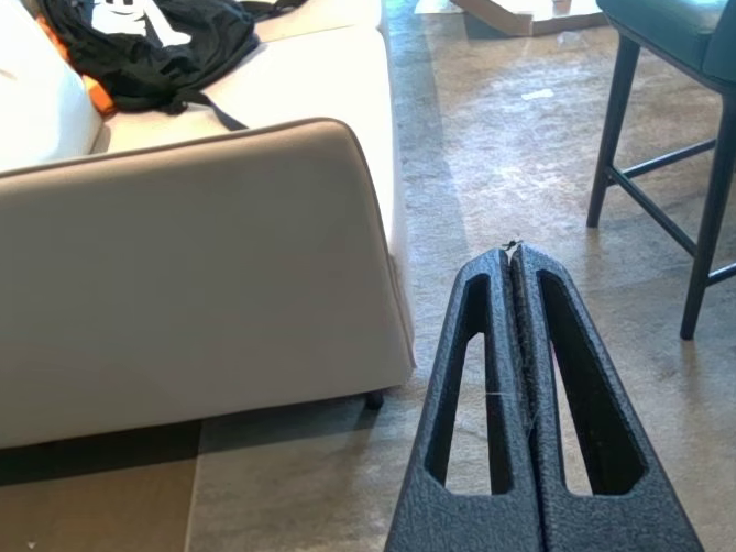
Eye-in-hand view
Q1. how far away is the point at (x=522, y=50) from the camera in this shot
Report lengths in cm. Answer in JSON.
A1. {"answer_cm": 209.9}

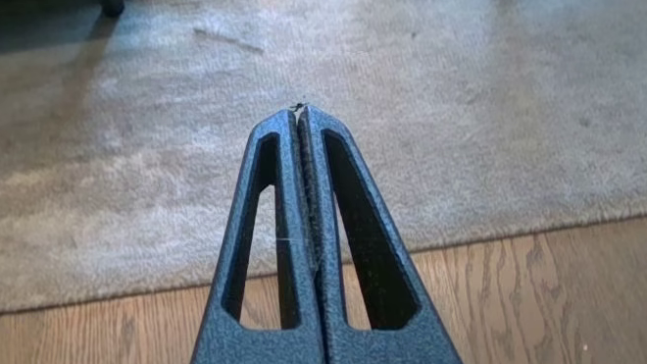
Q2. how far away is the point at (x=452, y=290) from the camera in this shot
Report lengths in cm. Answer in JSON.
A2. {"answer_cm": 76.4}

